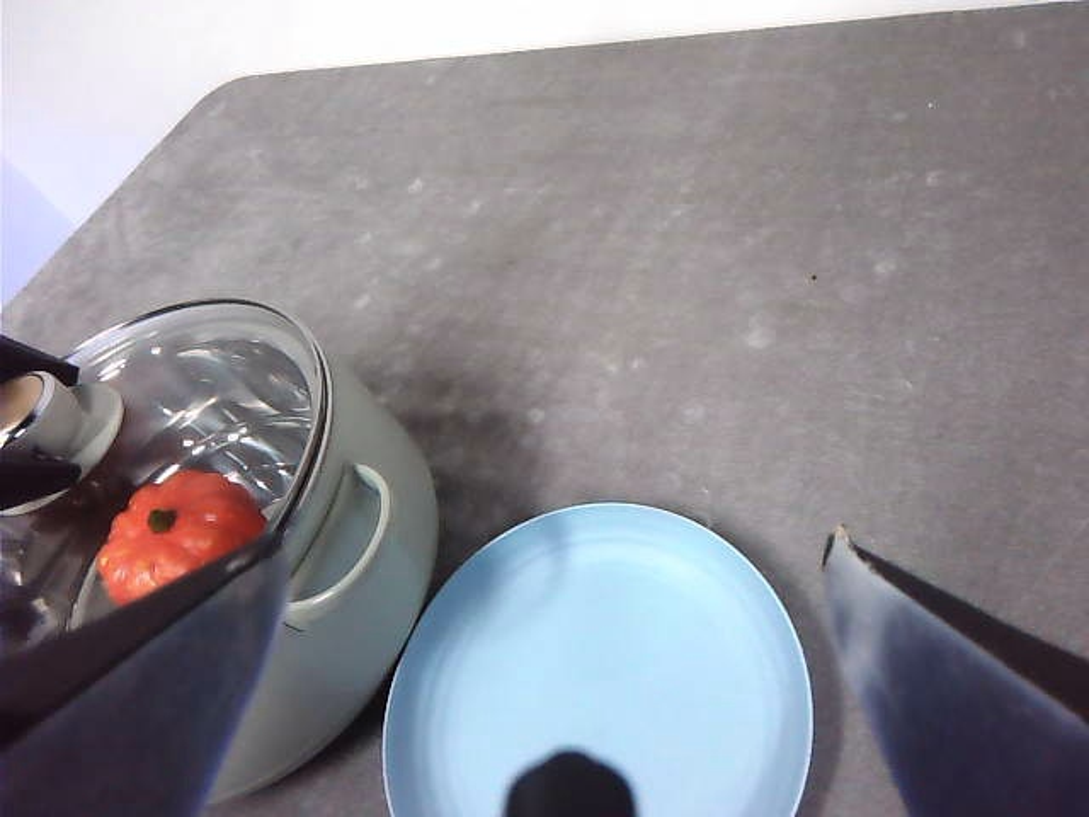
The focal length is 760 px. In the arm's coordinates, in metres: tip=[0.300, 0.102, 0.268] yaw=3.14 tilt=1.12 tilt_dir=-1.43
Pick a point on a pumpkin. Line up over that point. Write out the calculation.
Pumpkin: at (179, 533)
Going straight down, the gripper lands: below the image
Error right in the image ≈ -0.233 m
Error up in the image ≈ 0.134 m
Image right, in the arm's axes = (cos(yaw), sin(yaw)) = (cos(3.14), sin(3.14)) = (-1.000, 0.002)
Image up, in the arm's axes = (-sin(yaw), cos(yaw)) = (-0.002, -1.000)
Move = error right * image right + error up * image up = -0.233 * (-1.000, 0.002) + 0.134 * (-0.002, -1.000) = (0.233, -0.134) m
Goal = tip + move = (0.300, 0.102) + (0.233, -0.134) = (0.533, -0.032) m
Distance to move = sqrt(0.233^2 + (-0.134)^2) = 0.269 m
Lined up before the move (within 0.02 m)? 0.269 >= 0.02, so no
